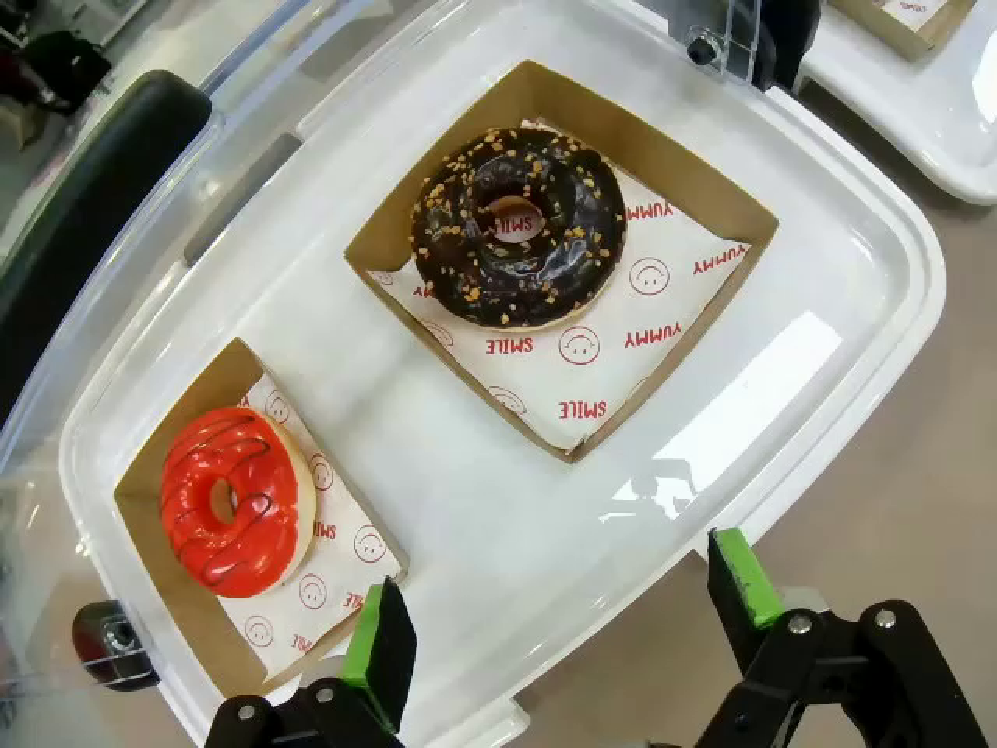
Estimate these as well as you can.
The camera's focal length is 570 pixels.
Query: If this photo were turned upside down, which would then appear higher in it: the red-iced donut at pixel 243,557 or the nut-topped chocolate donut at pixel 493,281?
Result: the red-iced donut
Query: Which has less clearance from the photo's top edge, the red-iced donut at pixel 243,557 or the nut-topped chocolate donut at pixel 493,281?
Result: the nut-topped chocolate donut
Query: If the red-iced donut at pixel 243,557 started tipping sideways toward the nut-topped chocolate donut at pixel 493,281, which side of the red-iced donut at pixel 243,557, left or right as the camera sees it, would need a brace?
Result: right
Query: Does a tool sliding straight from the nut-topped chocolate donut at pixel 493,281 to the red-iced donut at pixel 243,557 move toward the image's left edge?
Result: yes
